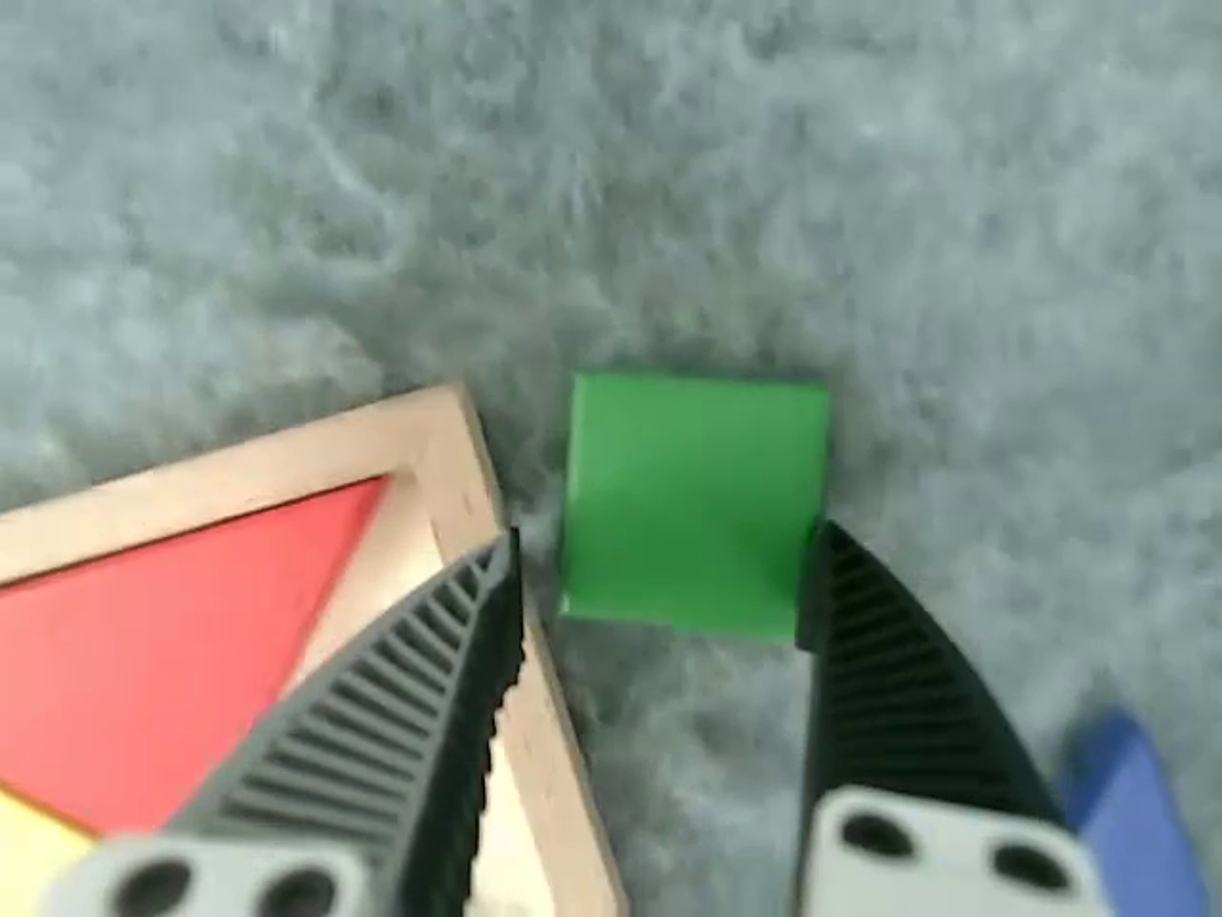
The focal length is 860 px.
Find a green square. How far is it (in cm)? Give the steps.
Pixel: (694, 501)
Opposite edges: (567, 497), (819, 514)
Apparent size = sqrt((819 - 567)^2 + (514 - 497)^2) = 253 px
Real size ≈ 3.5 cm
Distance from the camera = focal length * real size / apparent size = 860 * 3.5 / 253 = 11.9 cm
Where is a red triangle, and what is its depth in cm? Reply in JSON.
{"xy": [146, 654], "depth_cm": 12.6}
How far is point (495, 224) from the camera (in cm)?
12.4
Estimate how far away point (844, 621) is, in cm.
10.2
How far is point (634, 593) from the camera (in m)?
0.12
